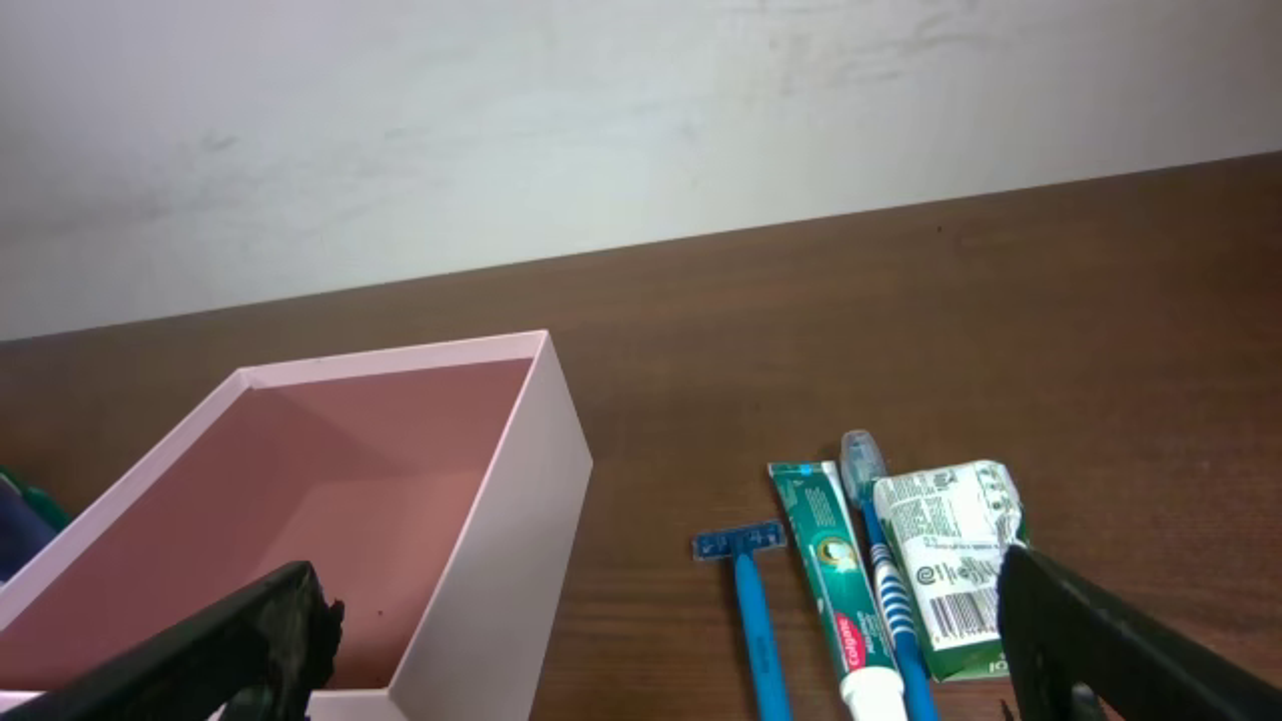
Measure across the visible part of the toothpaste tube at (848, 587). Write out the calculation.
Real size ≈ 2.1 cm
Edge pixels: (816, 598), (867, 582)
Size in the image = sqrt((867 - 816)^2 + (598 - 582)^2) = 53 px
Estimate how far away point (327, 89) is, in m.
0.590
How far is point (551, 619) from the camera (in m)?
0.292
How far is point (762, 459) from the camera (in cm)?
35.3
